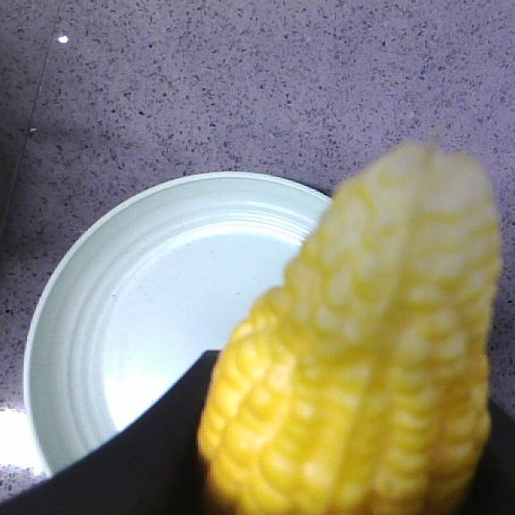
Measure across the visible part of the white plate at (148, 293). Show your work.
True size ≈ 16.5 cm
Endpoints: (25, 395), (286, 180)
Apparent size = √((286 - 25)² + (395 - 180)²) = 338 px
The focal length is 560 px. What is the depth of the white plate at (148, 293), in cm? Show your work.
Distance = focal length · true size / apparent size = 560 · 16.5 / 338 = 27.3 cm
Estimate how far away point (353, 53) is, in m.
0.346
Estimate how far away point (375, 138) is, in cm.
33.6
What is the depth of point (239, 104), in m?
0.334
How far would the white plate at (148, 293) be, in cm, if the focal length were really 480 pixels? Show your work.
Distance = focal length · true size / apparent size = 480 · 16.5 / 338 = 23.4 cm
